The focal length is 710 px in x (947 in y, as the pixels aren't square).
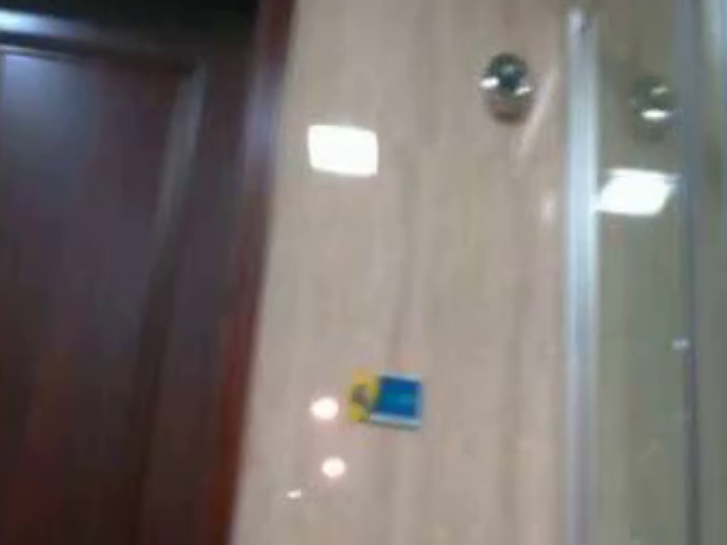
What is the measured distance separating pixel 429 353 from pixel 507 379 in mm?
128

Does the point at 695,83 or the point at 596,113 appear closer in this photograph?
the point at 695,83

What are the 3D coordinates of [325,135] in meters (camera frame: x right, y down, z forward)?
(-0.065, -0.178, 1.262)

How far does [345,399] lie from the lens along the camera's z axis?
3.615 feet

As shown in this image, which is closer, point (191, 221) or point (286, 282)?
point (286, 282)

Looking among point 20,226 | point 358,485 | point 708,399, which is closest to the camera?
point 708,399

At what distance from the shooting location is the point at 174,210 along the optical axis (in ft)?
4.295

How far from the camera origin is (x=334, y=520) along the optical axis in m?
1.039

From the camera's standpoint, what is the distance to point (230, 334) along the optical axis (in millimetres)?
1128

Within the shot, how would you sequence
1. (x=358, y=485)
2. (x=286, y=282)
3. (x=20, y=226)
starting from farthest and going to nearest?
(x=20, y=226)
(x=286, y=282)
(x=358, y=485)

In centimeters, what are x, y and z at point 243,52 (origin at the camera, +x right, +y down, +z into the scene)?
(-23.1, -31.6, 140.7)

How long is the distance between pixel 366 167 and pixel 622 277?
445 mm

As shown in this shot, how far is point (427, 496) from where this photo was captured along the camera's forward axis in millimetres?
1058

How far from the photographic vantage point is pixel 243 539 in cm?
102.5

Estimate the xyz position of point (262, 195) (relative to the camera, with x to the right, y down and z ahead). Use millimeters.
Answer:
(-168, -95, 1209)

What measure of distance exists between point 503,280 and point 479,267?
4.3 centimetres

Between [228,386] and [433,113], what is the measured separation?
1.705 feet

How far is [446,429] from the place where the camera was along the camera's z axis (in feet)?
3.581

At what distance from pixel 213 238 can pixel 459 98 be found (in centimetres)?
48.5

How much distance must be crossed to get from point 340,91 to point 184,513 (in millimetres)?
613

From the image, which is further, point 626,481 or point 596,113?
point 596,113

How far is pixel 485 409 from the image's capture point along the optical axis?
3.624 feet

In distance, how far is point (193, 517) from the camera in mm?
1137
